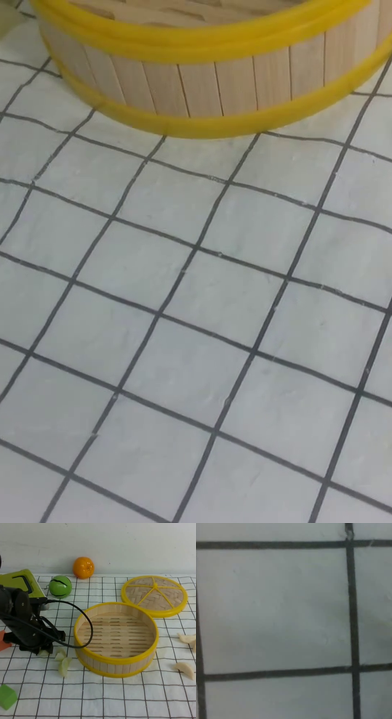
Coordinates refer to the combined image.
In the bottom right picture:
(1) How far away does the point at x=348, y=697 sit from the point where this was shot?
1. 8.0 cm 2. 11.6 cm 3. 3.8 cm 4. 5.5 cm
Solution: 2
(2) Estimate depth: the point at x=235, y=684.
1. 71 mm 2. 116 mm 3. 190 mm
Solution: 2
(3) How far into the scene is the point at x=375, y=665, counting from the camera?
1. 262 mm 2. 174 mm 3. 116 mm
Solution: 3
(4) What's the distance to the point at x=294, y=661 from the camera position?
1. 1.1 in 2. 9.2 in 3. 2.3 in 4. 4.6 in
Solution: 4
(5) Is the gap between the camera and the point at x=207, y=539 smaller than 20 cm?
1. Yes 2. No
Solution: 1
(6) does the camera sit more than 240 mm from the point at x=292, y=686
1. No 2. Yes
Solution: 1
